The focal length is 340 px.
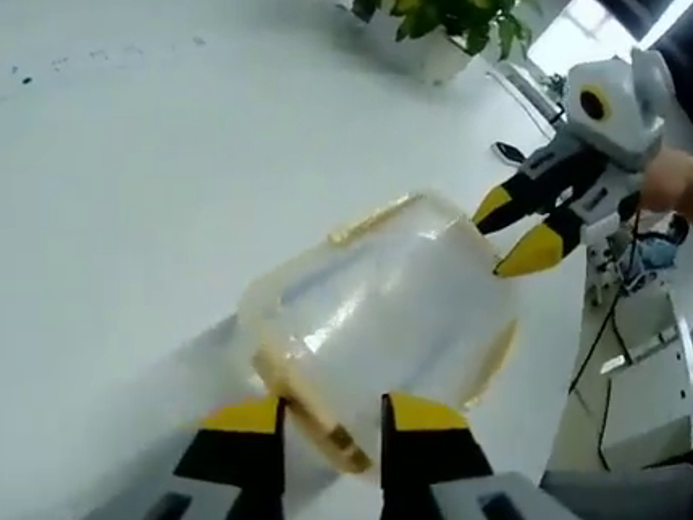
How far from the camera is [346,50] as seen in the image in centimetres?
49.1

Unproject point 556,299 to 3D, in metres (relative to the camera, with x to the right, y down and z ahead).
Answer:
(0.301, 0.061, 0.422)

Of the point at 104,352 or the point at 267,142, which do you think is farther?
the point at 267,142

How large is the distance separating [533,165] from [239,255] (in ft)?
0.750

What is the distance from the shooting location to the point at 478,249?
0.222 meters

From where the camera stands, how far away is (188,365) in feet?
0.537

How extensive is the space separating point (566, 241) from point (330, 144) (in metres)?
0.234

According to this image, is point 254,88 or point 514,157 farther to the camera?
point 514,157

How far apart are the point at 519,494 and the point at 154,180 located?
0.826 feet

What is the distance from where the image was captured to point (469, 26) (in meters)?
0.443

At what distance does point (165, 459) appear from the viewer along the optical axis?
0.432 feet

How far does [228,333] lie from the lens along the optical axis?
185 millimetres

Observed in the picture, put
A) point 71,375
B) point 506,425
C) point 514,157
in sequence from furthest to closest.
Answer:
point 514,157
point 506,425
point 71,375

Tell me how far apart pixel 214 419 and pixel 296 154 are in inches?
9.75

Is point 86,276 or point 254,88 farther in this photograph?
point 254,88

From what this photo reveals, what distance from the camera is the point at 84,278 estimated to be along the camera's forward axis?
0.152 metres

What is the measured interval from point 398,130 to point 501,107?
65.8 centimetres

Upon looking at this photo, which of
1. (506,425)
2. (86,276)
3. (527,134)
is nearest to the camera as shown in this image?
(86,276)

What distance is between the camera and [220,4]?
39.7 cm

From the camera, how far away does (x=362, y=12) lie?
62.3 centimetres

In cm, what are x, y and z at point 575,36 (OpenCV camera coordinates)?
(356.6, -332.1, 347.1)

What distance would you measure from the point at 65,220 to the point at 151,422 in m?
0.132

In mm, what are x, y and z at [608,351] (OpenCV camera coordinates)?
(2514, 921, 2486)
